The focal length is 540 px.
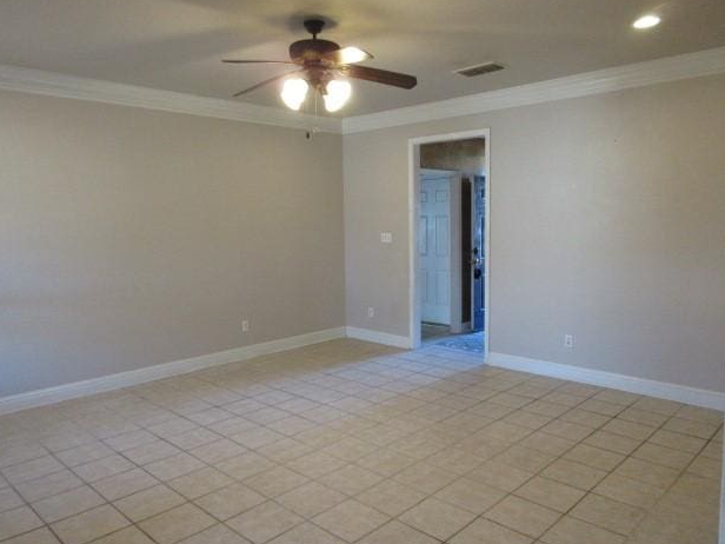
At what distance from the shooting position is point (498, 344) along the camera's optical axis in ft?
17.3

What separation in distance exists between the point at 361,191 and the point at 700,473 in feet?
14.1

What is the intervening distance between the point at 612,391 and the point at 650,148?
197 centimetres

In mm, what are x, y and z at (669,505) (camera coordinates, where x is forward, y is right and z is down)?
(2745, 1555, 1185)

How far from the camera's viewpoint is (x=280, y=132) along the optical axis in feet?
19.0

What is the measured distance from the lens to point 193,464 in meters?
3.27

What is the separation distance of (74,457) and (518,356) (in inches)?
147

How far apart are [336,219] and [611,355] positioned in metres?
3.34

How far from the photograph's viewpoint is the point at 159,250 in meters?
4.92

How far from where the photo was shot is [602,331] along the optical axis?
4.56m

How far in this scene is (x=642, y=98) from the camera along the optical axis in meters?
4.20

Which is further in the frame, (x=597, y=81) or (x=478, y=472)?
(x=597, y=81)

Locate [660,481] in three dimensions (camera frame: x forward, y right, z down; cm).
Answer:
(300, 166, 116)

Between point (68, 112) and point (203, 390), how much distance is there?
8.29ft

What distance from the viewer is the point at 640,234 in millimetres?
4281

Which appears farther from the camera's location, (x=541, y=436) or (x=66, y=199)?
(x=66, y=199)

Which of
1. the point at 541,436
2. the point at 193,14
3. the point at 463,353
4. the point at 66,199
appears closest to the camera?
the point at 193,14

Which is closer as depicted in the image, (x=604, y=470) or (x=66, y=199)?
(x=604, y=470)

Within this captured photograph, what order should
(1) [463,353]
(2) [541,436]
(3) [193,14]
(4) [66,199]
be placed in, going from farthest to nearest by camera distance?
(1) [463,353] > (4) [66,199] > (2) [541,436] > (3) [193,14]

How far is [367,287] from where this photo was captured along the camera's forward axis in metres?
6.39

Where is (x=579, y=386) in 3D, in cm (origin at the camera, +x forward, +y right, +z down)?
(461, 185, 98)

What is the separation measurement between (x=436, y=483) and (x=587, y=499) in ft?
2.58

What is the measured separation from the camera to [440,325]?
286 inches
